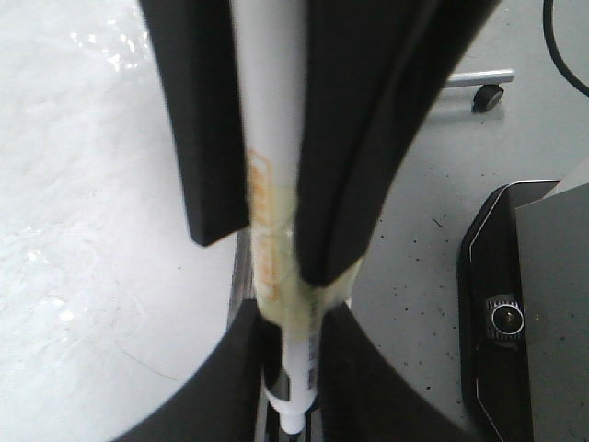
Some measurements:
Seen from the camera, the spot at pixel (155, 238) lies at a depth of 19.5 centimeters.
Measured in 3D, the distance from the spot at pixel (339, 379) to the spot at pixel (179, 419) is 3.2 centimeters.
distance from the spot at pixel (155, 238) to the spot at pixel (135, 363) is roughly 5.1 centimeters
Going straight from the spot at pixel (228, 424) to the spot at pixel (182, 352) covers 13.8 centimeters.
Comparing the spot at pixel (135, 363) and the spot at pixel (408, 110), the more distant object is the spot at pixel (135, 363).
